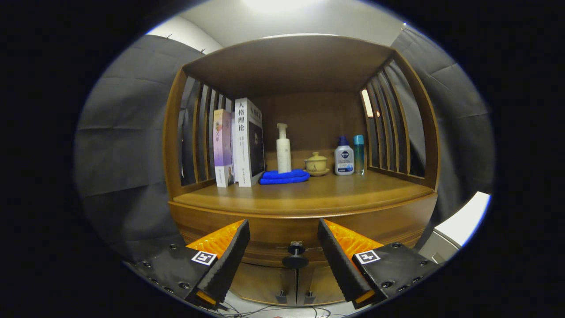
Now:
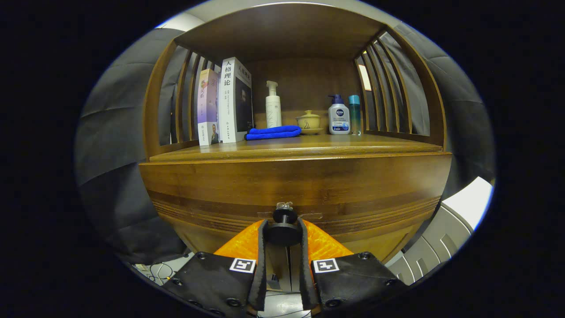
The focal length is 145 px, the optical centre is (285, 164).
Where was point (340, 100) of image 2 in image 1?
[345, 142]
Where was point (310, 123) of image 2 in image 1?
[317, 166]
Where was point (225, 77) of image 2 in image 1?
[239, 121]
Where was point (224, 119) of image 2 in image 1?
[239, 164]
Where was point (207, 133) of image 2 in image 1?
[224, 176]
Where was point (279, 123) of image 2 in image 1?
[289, 167]
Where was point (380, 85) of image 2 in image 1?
[383, 120]
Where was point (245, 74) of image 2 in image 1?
[256, 114]
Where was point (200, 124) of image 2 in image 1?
[217, 168]
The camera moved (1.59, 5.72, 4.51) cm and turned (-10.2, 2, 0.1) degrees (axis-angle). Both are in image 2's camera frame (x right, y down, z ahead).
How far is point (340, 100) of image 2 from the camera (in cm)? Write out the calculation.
Match in image 1: (345, 142)
Lens distortion: too large to triangulate
Depth by eye ≈ 36.1 cm
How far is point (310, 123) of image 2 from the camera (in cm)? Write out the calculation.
Match in image 1: (317, 166)
Lens distortion: too large to triangulate
Depth by eye ≈ 38.8 cm
